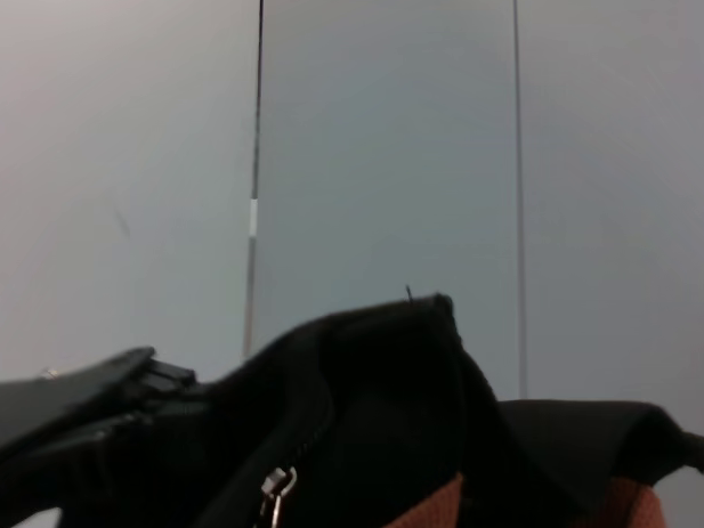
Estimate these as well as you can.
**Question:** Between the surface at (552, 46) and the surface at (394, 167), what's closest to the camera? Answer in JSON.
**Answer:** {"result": "surface at (552, 46)"}

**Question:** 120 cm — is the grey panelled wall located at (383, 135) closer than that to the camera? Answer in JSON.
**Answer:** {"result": true}

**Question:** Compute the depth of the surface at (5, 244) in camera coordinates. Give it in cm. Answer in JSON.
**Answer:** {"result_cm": 74.0}

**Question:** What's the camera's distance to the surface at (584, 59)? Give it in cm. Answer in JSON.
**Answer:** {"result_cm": 57.9}

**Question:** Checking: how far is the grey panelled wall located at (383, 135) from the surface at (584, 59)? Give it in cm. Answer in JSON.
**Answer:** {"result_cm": 23.1}

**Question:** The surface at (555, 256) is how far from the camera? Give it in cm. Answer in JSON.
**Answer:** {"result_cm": 57.9}

